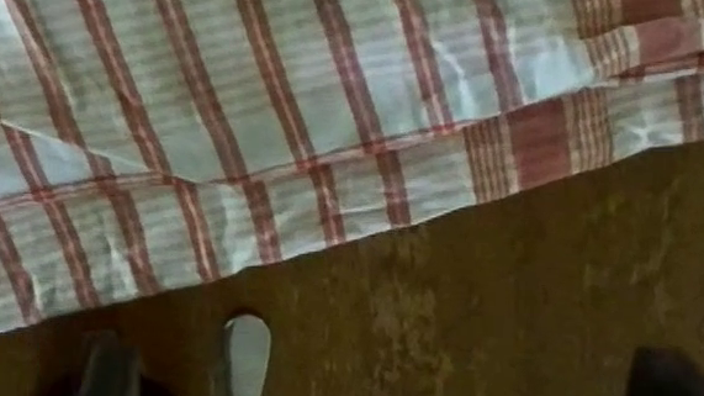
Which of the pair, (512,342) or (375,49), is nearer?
(375,49)

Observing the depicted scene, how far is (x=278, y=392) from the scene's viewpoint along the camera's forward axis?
1.407 feet

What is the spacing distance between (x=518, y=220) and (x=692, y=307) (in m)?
0.10

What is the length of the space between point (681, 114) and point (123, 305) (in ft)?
0.82

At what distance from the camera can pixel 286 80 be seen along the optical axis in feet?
1.21

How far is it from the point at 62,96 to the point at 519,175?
0.637ft

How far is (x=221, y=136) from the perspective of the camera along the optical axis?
0.37 metres

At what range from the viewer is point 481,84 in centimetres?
38.0

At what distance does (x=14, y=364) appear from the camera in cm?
40.4

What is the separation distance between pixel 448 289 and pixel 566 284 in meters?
0.05

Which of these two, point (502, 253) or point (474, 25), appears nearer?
point (474, 25)

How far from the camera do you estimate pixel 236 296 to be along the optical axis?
408mm

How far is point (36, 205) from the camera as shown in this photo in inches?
14.82

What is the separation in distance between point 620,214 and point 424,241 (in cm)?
8.5

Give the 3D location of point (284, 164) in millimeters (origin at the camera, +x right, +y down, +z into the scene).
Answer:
(-29, -14, 380)

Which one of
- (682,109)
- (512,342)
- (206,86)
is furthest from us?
(512,342)

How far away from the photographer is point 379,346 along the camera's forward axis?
0.43 metres

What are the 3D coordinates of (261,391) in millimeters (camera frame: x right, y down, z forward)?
(-43, 93, 427)

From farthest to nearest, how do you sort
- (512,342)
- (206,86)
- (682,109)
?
(512,342)
(682,109)
(206,86)

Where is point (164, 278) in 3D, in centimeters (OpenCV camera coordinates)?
(-8.2, 3.5, 39.1)

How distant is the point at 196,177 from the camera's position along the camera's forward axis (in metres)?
0.37

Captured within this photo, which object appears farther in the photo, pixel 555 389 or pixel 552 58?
pixel 555 389

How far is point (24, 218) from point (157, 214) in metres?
0.06
